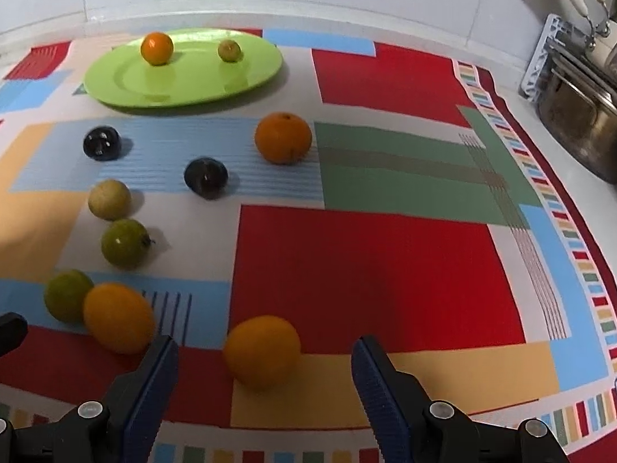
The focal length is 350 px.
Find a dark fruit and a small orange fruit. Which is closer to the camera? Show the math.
Dark fruit: pixel (205, 175), depth ≈ 21.2 cm
Small orange fruit: pixel (261, 352), depth ≈ 14.2 cm
Compare the depths: 14.2 < 21.2
Closer to the camera: small orange fruit
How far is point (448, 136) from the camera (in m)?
0.305
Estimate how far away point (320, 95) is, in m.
0.328
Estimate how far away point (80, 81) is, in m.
0.346
